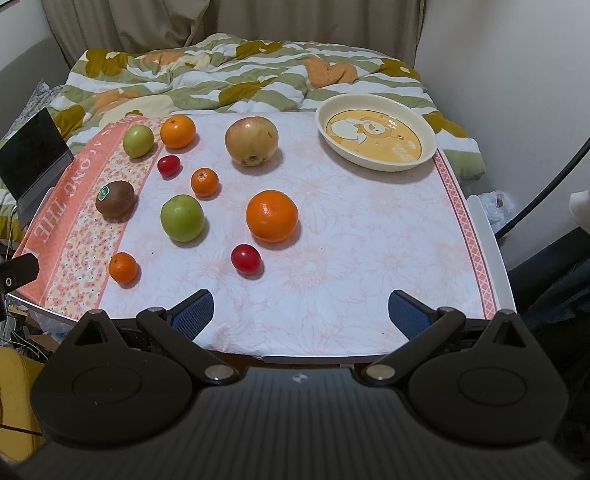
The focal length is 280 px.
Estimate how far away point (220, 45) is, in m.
1.066
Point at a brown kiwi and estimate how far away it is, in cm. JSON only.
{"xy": [115, 201], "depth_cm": 30.3}
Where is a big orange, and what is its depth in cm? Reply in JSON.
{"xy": [271, 216], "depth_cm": 28.8}
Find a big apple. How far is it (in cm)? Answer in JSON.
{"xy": [252, 140], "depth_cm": 33.6}
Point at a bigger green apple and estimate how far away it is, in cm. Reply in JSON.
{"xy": [182, 218], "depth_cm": 28.5}
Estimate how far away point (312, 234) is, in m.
0.324
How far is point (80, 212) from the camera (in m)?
0.330
